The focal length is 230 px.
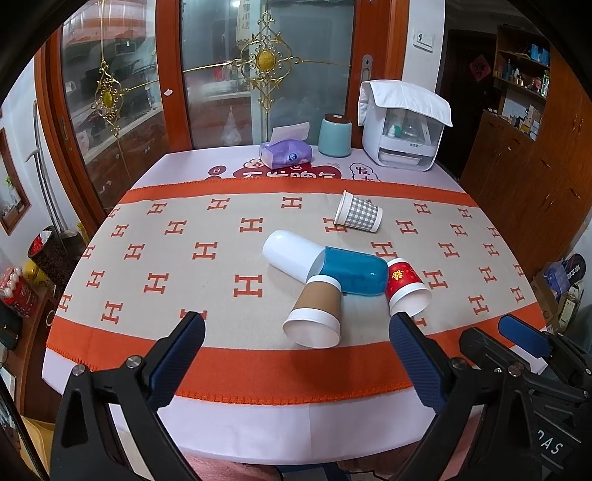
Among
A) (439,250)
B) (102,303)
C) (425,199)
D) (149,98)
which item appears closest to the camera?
(102,303)

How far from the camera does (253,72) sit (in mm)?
595

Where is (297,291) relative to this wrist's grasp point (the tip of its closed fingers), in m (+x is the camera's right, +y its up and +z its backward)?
(0.005, -0.029, -0.226)

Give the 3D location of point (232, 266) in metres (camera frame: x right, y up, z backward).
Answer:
(-0.108, -0.028, -0.385)

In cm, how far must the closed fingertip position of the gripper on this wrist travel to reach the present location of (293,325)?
15.7

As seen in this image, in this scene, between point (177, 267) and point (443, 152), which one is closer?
point (177, 267)

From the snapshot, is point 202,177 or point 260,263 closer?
point 260,263

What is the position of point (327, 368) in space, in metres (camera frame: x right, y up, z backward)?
(0.043, -0.156, -0.273)

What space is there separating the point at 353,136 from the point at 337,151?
143 millimetres

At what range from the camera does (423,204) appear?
1.789ft

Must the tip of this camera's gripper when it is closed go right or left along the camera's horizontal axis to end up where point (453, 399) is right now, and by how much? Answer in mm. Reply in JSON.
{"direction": "right", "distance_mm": 51}

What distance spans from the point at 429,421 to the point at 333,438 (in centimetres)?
13.9

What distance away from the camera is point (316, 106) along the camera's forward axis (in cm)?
71.5

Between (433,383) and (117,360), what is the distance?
395 mm

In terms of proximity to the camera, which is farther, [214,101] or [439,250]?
[214,101]

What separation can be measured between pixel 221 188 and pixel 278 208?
175mm

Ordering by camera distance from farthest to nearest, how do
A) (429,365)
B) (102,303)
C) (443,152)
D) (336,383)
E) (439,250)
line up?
(443,152) → (439,250) → (102,303) → (336,383) → (429,365)

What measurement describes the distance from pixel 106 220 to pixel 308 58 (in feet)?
2.664

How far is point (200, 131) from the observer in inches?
29.14

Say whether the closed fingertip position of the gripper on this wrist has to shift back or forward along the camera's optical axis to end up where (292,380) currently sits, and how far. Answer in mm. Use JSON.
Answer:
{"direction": "forward", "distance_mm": 130}

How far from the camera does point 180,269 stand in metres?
0.374

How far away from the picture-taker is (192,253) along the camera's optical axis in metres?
0.402

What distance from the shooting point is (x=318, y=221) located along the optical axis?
474 mm

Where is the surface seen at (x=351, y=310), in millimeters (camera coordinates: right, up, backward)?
(87, -92, -335)

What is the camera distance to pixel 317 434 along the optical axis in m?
0.211

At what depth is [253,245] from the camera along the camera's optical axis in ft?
1.386

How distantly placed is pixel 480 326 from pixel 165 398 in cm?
46.9
